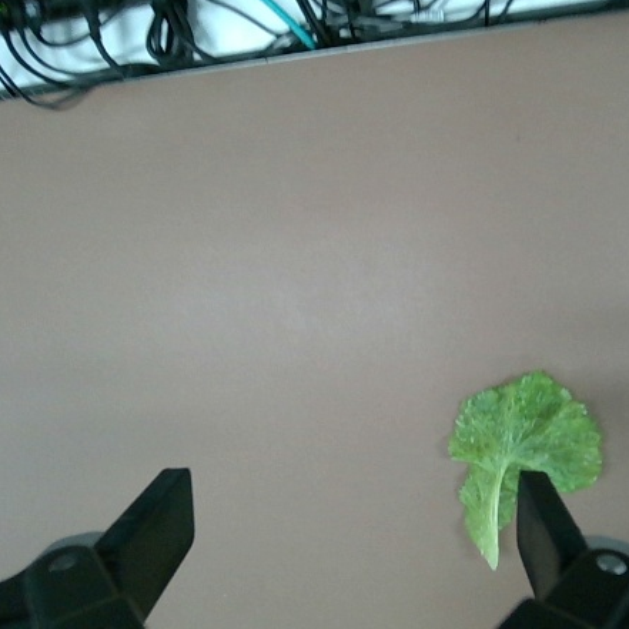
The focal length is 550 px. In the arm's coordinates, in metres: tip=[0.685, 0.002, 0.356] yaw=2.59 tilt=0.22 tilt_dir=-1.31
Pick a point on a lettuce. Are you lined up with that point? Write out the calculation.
Lettuce: pixel (525, 422)
Where the gripper would land: (443, 382)
Gap right in the image ≈ 0.074 m
Gap up in the image ≈ -0.035 m
Image right, in the arm's axes = (cos(yaw), sin(yaw)) = (cos(2.59), sin(2.59)) = (-0.852, 0.524)
Image up, in the arm's axes = (-sin(yaw), cos(yaw)) = (-0.524, -0.852)
Move = gap right × image right + gap up × image up = 0.074 × (-0.852, 0.524) + (-0.035) × (-0.524, -0.852) = (-0.045, 0.069) m
New position = tip + move = (0.685, 0.002) + (-0.045, 0.069) = (0.640, 0.071) m
Length of the move = √((-0.045)² + 0.069²) = 0.082 m
Lined up (within 0.02 m)? 0.082 ≥ 0.02, so no
